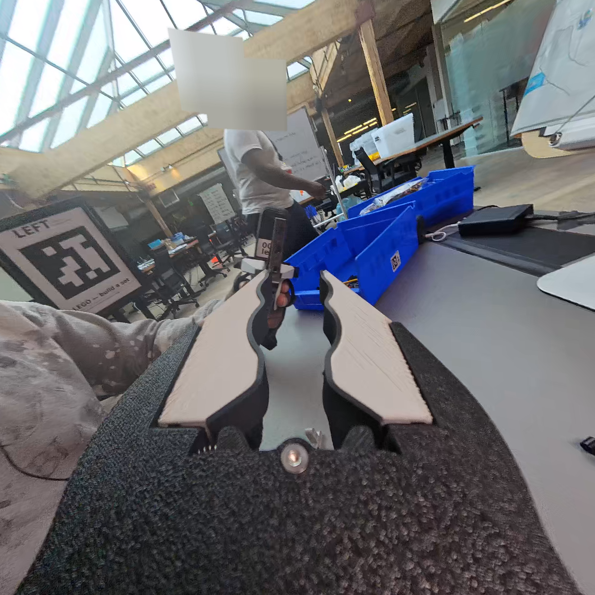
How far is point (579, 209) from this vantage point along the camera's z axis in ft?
5.633

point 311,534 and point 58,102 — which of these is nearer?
point 311,534

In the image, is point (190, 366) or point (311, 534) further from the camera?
point (190, 366)

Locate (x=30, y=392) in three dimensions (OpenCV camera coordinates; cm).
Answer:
(-30.5, 10.9, 28.5)

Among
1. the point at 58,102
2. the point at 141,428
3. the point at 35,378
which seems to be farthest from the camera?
the point at 58,102

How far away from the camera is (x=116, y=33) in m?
4.413

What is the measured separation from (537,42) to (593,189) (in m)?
3.128

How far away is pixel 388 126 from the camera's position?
153.64 inches

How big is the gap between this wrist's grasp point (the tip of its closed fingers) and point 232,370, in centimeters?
8.7

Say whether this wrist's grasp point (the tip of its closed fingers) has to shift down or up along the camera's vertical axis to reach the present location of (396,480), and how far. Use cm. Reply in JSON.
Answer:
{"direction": "down", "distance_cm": 5.0}

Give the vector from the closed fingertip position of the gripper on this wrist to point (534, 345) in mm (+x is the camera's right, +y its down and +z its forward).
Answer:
(237, 63, 97)

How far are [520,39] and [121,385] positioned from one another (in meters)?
5.967

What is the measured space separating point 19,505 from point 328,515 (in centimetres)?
36.6

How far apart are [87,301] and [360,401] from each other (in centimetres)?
87.7

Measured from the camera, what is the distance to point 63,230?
66.4 cm

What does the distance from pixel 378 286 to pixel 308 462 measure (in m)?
0.418

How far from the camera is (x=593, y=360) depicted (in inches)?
8.48

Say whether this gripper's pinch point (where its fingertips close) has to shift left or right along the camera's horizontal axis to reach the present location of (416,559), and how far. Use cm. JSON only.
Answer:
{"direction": "right", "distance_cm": 1.9}

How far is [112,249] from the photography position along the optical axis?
750mm

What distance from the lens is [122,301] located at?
2.516 feet

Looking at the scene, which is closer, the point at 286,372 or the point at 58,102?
the point at 286,372

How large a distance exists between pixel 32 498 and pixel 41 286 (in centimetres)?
58.8

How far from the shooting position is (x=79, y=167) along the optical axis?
477.3 centimetres

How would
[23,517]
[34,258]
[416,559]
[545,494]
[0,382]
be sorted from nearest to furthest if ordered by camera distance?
1. [416,559]
2. [545,494]
3. [23,517]
4. [0,382]
5. [34,258]

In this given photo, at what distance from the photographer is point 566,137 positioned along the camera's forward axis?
23.7cm

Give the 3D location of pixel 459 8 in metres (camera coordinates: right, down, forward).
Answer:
(2.671, -4.758, 4.110)

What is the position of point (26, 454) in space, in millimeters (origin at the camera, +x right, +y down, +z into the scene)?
(-276, 160, 254)
